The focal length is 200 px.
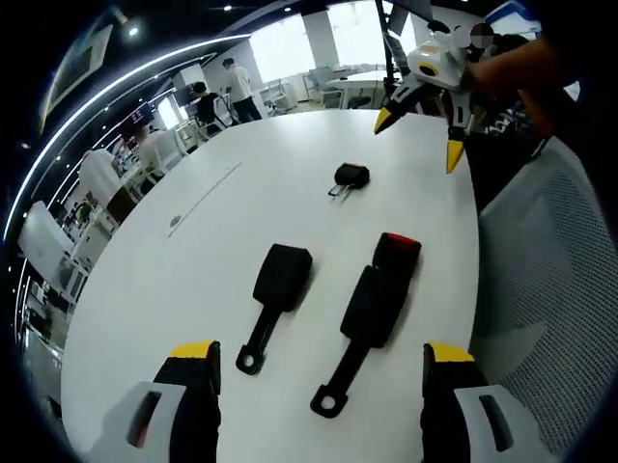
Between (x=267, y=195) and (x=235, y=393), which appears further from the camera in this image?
(x=267, y=195)

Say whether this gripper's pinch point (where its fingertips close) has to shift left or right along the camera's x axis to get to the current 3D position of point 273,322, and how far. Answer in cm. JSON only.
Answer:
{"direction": "left", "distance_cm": 5.4}

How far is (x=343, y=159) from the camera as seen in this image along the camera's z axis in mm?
394

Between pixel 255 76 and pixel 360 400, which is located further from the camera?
pixel 255 76

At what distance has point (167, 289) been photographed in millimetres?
276

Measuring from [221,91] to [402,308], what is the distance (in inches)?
133.21

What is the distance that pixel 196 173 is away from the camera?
557 millimetres

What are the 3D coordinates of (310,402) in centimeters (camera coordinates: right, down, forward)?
(-0.8, 15.1, 15.4)

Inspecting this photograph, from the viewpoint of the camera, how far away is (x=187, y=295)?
10.29 inches

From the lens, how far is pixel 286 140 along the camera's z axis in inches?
20.80

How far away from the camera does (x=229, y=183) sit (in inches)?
17.19

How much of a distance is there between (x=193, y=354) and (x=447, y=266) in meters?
0.257

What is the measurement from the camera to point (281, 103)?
344.1 cm

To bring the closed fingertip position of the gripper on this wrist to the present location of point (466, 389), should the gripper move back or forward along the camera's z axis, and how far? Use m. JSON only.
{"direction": "back", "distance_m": 0.066}

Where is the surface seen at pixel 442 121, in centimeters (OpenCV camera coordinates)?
(40.0, -40.1, 48.0)

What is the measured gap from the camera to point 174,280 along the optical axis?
0.287 metres

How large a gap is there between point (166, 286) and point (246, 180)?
0.280 metres

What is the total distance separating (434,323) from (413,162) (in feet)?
1.001

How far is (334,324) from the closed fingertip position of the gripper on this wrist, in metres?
0.091

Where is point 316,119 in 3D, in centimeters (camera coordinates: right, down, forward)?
(-0.8, -43.4, 60.9)

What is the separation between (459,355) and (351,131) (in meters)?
0.545

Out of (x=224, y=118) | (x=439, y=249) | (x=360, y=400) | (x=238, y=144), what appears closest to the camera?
(x=360, y=400)

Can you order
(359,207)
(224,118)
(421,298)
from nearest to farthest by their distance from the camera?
1. (421,298)
2. (359,207)
3. (224,118)

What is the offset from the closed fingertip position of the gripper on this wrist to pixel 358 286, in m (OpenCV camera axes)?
(0.035, -0.018, 0.076)

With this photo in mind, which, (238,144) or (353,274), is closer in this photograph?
(353,274)

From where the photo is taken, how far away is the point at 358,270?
0.773ft

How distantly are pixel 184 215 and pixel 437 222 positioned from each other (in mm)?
506
